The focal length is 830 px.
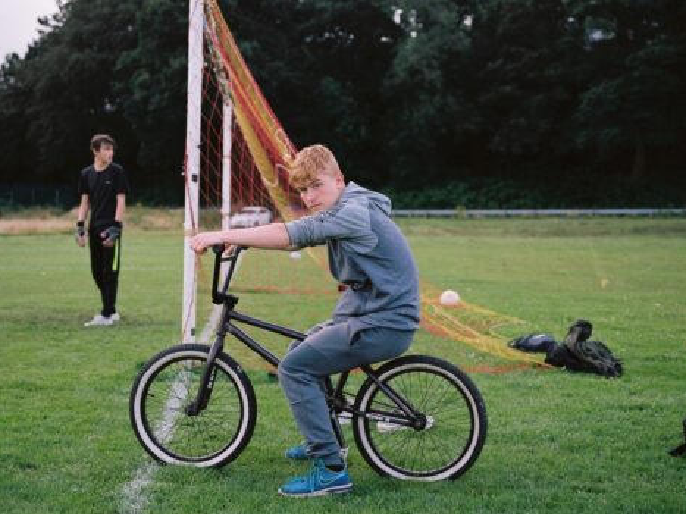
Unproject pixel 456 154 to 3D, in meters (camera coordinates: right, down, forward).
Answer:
(8.32, -7.52, 61.10)

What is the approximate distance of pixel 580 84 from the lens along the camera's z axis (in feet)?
183

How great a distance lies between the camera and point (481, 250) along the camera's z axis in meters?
25.0

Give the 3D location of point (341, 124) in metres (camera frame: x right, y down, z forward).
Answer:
(-0.11, -9.25, 57.48)

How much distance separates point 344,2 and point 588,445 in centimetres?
5838

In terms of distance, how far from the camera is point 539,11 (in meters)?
57.3

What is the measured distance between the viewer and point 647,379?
7.21m

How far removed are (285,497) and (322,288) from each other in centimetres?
1045

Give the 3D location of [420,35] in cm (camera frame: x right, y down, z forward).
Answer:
(531, -1510, 5661)

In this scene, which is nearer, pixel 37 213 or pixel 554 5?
pixel 37 213

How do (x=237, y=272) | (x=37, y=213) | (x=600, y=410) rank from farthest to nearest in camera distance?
1. (x=37, y=213)
2. (x=237, y=272)
3. (x=600, y=410)

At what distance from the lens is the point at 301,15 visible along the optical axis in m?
61.1

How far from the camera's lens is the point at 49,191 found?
184ft

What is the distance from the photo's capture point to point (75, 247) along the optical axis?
25.4 meters

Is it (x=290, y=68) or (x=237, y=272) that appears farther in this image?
(x=290, y=68)

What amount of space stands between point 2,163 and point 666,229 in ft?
160

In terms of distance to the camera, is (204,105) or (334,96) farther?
(334,96)

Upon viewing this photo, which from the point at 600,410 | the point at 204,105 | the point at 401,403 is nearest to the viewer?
the point at 401,403

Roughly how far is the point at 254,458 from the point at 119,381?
7.69ft

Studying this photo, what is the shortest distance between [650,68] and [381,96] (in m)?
18.4

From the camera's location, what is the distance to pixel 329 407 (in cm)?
460

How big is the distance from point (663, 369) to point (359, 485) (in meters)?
4.23

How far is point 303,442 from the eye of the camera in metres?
5.23
